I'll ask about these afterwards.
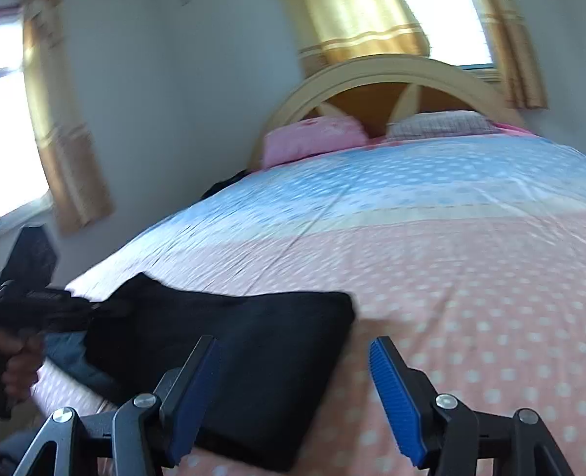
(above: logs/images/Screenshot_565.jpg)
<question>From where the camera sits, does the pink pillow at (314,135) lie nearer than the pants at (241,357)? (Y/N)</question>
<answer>N</answer>
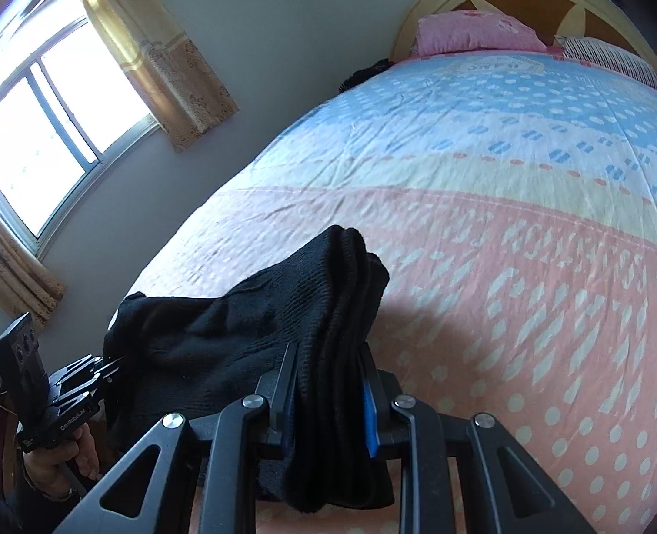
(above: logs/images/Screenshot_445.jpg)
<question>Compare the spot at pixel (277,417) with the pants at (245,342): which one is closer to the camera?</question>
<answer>The spot at pixel (277,417)</answer>
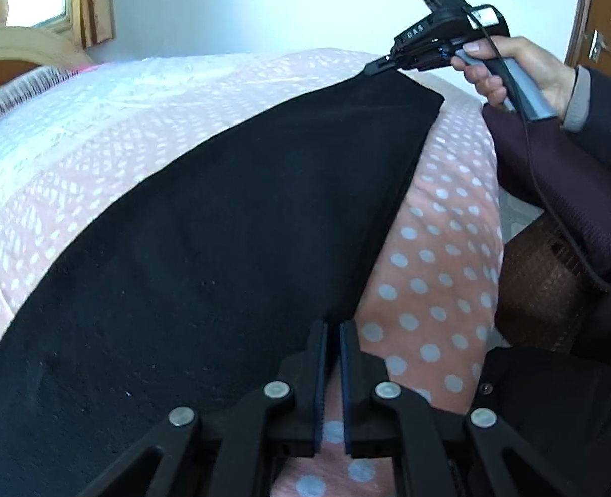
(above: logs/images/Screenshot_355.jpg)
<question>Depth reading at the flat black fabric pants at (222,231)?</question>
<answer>167 mm</answer>
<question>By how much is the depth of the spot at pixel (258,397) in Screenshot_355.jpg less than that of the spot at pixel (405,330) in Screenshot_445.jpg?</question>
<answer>87 mm</answer>
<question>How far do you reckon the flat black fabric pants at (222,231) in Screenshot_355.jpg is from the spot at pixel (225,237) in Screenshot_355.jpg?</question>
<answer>5 mm</answer>
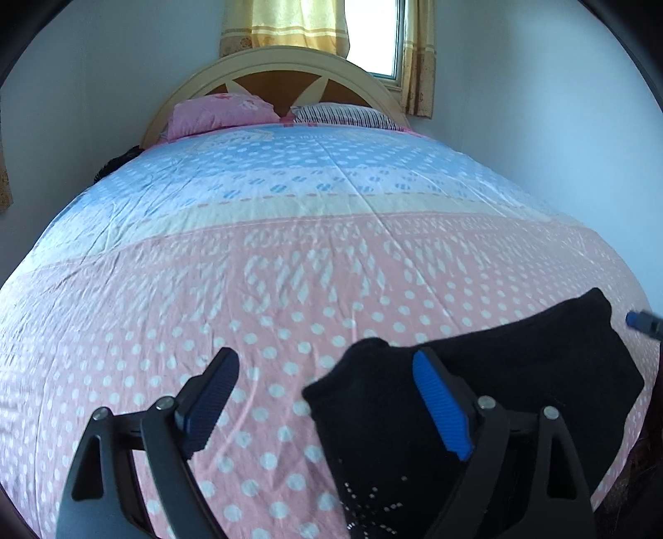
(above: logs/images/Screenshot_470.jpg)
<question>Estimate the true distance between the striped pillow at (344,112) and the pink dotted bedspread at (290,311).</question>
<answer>1434 mm</answer>
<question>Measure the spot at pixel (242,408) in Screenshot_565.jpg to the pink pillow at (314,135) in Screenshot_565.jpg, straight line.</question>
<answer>1514 mm</answer>
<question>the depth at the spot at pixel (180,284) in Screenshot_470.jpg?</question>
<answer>215 mm</answer>
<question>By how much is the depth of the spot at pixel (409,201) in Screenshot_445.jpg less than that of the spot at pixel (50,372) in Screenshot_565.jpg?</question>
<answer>61 mm</answer>
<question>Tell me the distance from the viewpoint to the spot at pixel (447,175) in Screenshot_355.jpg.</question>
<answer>244 mm</answer>
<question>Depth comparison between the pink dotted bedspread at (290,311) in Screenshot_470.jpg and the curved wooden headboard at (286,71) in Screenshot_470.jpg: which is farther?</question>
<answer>The curved wooden headboard</answer>
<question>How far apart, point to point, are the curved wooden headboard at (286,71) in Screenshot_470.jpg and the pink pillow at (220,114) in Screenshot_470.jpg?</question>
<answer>625 mm</answer>
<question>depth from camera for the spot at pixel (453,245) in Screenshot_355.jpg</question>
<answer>185 mm</answer>
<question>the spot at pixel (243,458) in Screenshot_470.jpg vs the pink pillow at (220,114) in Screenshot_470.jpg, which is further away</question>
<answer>The pink pillow at (220,114) in Screenshot_470.jpg</answer>
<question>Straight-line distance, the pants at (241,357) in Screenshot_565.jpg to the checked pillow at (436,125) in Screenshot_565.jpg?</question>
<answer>1538 mm</answer>
